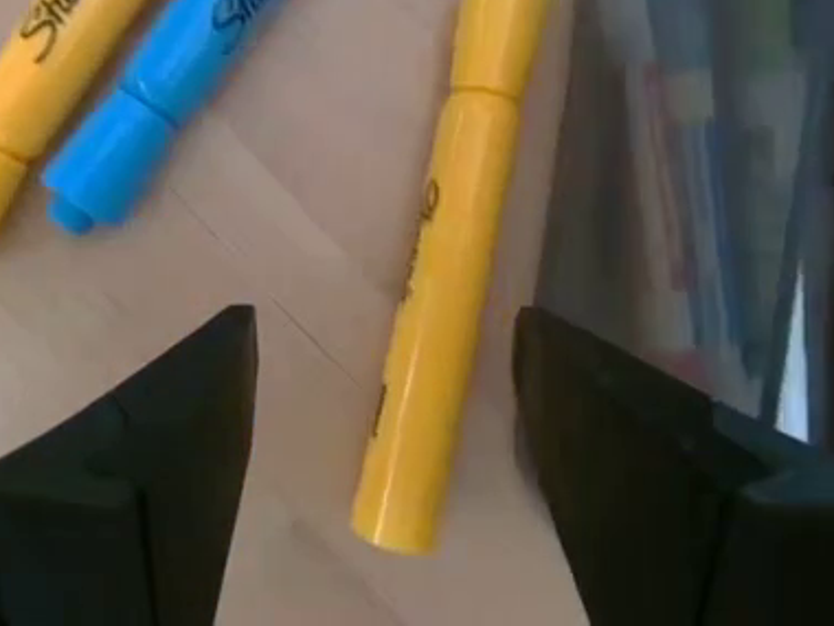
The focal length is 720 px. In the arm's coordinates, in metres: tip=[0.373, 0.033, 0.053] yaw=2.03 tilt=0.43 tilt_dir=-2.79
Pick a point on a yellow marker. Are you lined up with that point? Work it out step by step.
Yellow marker: pixel (402, 486)
Where the gripper would land: (361, 331)
Offset right in the image ≈ 0.006 m
Offset up in the image ≈ -0.029 m
Image right, in the arm's axes = (cos(yaw), sin(yaw)) = (cos(2.03), sin(2.03)) = (-0.443, 0.896)
Image up, in the arm's axes = (-sin(yaw), cos(yaw)) = (-0.896, -0.443)
Move = offset right * image right + offset up * image up = 0.006 * (-0.443, 0.896) + (-0.029) * (-0.896, -0.443) = (0.023, 0.018) m
New position = tip + move = (0.373, 0.033) + (0.023, 0.018) = (0.396, 0.051) m
Length of the move = sqrt(0.023^2 + 0.018^2) = 0.029 m
Lined up (within 0.02 m)? 0.029 >= 0.02, so no
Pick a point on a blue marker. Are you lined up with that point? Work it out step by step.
Blue marker: pixel (99, 172)
Where the gripper would land: (361, 331)
Offset right in the image ≈ -0.052 m
Offset up in the image ≈ 0.031 m
Image right, in the arm's axes = (cos(yaw), sin(yaw)) = (cos(2.03), sin(2.03)) = (-0.443, 0.896)
Image up, in the arm's axes = (-sin(yaw), cos(yaw)) = (-0.896, -0.443)
Move = offset right * image right + offset up * image up = -0.052 * (-0.443, 0.896) + 0.031 * (-0.896, -0.443) = (-0.005, -0.060) m
New position = tip + move = (0.373, 0.033) + (-0.005, -0.060) = (0.368, -0.027) m
Length of the move = sqrt((-0.005)^2 + (-0.060)^2) = 0.060 m
Lined up (within 0.02 m)? 0.060 >= 0.02, so no
